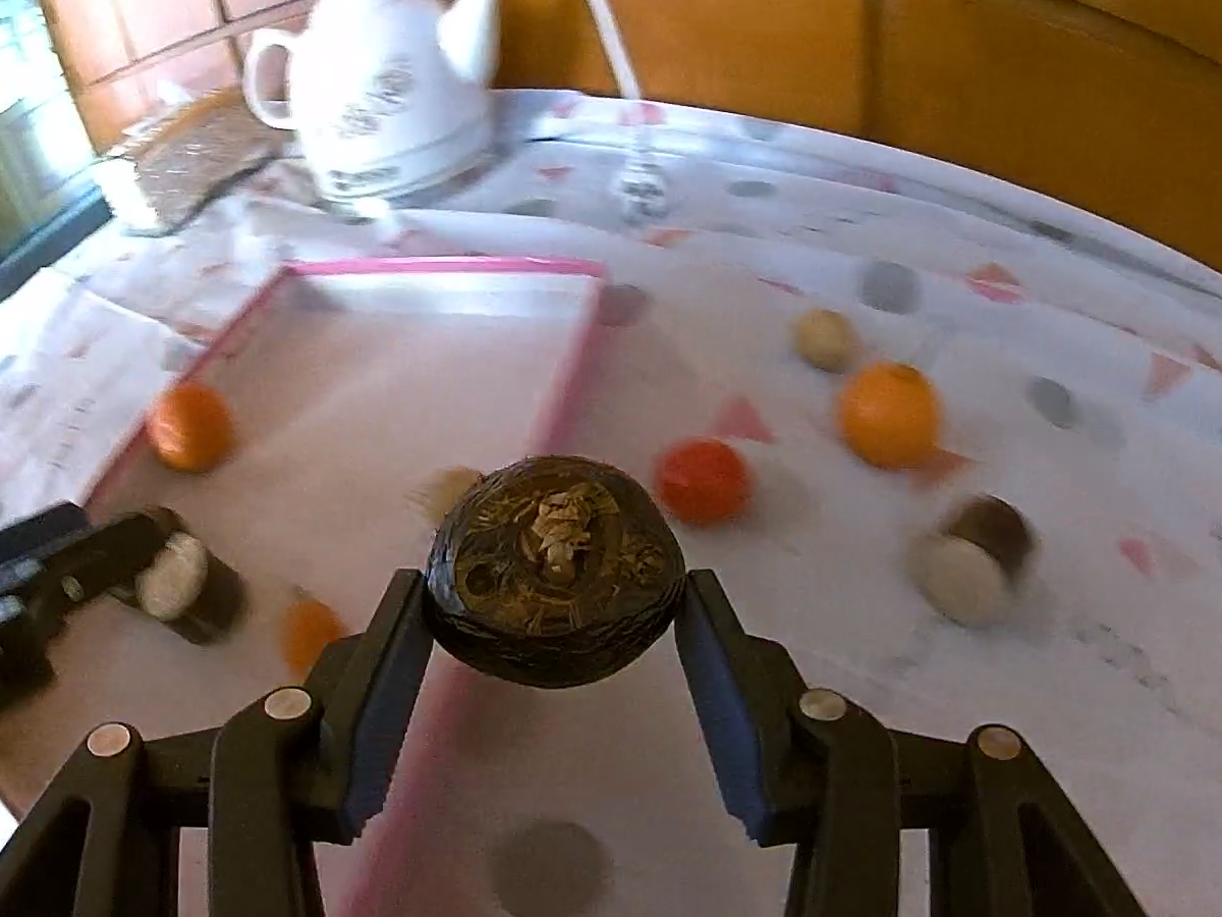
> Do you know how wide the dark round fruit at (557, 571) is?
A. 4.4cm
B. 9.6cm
A
